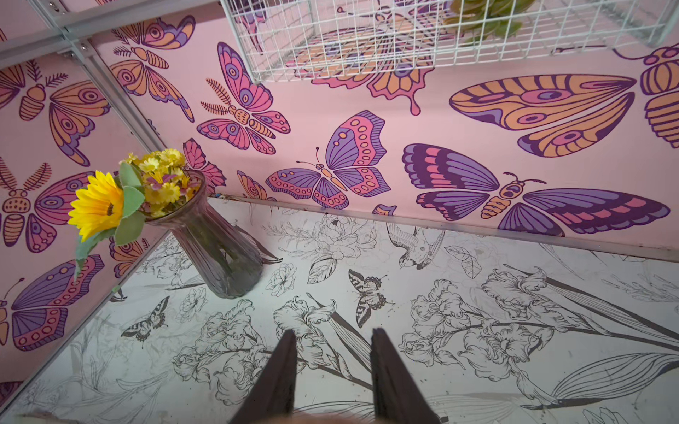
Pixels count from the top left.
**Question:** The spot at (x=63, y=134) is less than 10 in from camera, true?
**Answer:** no

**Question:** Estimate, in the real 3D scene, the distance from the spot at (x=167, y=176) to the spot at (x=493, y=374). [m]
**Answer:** 0.475 m

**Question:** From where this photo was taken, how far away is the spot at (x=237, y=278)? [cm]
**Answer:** 41.9 cm

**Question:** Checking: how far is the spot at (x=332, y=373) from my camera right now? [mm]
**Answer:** 338 mm

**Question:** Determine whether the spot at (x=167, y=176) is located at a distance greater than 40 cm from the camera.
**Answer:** no

